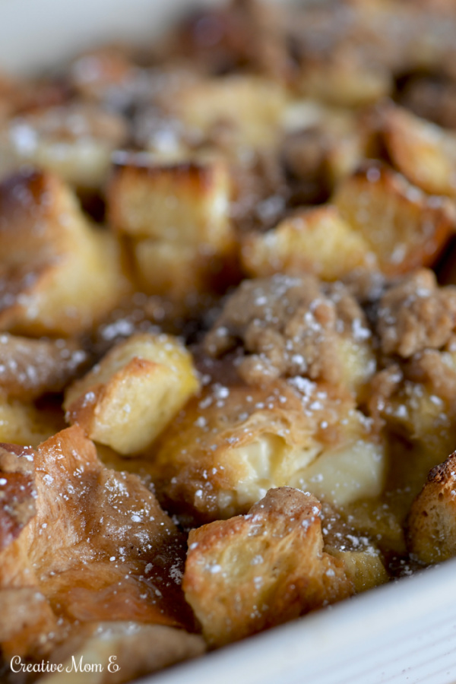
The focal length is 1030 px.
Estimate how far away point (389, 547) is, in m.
0.18
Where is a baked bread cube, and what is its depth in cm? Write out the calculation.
Pixel: (266, 450)
Edges: (152, 463), (380, 438)
Size in the image = √((380 - 152)² + (463 - 438)²) = 229 px
Actual size ≈ 4.0 cm
Distance from the camera = focal length × actual size / size in the image = 1030 × 4.0 / 229 = 18.0 cm
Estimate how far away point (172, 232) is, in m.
0.21
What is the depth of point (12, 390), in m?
0.19
